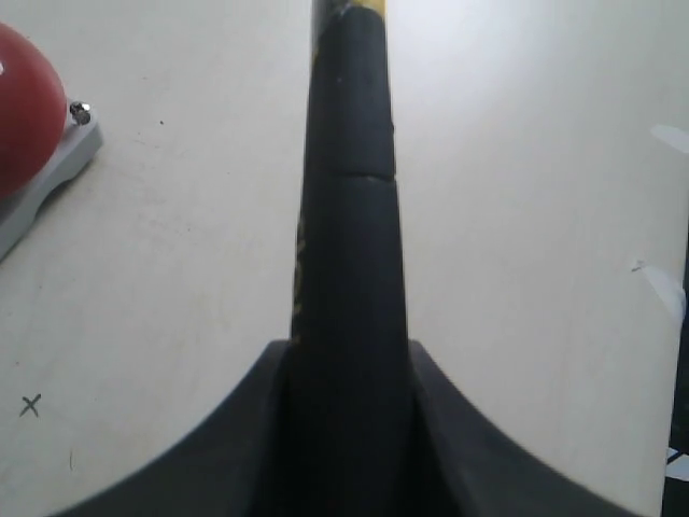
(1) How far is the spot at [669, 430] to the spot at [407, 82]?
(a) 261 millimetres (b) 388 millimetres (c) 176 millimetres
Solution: a
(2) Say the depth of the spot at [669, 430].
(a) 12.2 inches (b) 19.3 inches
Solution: a
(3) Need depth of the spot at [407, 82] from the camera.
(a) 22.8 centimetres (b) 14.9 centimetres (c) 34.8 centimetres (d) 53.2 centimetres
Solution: c
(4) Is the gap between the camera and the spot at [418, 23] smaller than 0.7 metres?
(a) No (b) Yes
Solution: b
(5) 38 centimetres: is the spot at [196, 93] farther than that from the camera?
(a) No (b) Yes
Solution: a
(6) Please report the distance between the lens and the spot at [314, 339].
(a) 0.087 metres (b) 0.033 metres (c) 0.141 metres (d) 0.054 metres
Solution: a
